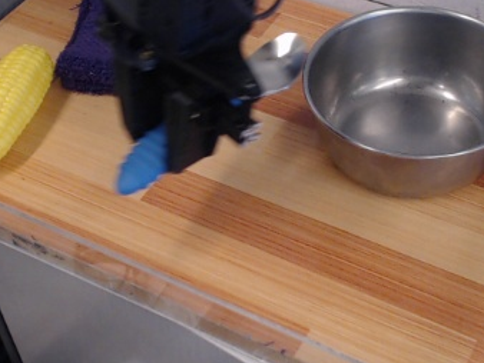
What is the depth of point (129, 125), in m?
0.415
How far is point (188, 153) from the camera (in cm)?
39.1
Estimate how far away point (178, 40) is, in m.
0.360
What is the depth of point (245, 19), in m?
0.385
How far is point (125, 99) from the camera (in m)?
0.405
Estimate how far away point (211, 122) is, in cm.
38.5
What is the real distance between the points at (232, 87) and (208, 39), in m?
0.031
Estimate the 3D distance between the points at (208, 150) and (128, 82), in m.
0.051
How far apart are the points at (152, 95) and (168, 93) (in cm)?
1.1
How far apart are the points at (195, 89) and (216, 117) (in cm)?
1.5
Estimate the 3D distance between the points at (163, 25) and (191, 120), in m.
0.043
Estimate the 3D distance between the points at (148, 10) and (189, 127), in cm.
5.3
